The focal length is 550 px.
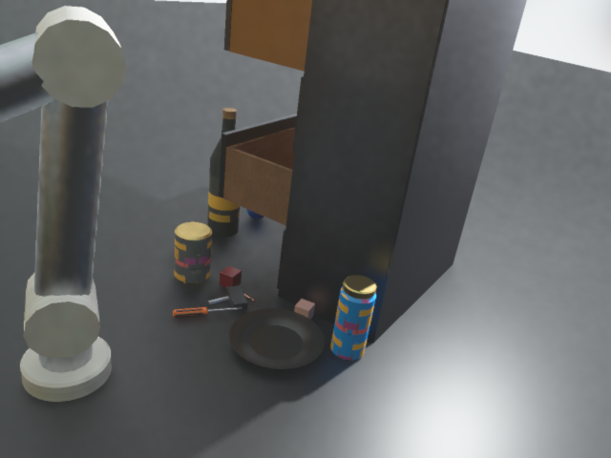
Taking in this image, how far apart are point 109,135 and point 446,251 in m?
1.215

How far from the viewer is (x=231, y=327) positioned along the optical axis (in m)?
1.001

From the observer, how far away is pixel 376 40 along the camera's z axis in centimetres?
84.1

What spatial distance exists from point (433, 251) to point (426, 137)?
346mm

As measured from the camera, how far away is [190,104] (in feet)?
7.592

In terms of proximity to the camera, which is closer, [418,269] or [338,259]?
[338,259]

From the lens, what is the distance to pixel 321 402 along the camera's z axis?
886mm

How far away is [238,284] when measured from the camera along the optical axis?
45.33 inches

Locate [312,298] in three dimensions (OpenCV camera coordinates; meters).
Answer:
(0.014, 0.135, 1.083)

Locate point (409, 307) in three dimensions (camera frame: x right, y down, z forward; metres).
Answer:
(0.215, 0.164, 1.153)

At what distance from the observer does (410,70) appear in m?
0.825

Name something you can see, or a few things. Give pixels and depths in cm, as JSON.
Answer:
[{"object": "jar", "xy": [353, 317], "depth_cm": 93.5}, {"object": "block", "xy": [230, 277], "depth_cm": 112.3}, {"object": "screwdriver", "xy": [196, 311], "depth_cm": 103.7}]

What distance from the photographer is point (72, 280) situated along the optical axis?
2.507 ft

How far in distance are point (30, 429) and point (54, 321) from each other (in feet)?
0.516

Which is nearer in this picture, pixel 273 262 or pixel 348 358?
pixel 348 358

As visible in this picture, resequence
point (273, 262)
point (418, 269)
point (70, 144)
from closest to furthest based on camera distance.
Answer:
1. point (70, 144)
2. point (418, 269)
3. point (273, 262)

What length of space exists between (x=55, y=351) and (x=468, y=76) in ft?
2.570

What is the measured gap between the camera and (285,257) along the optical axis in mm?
1089
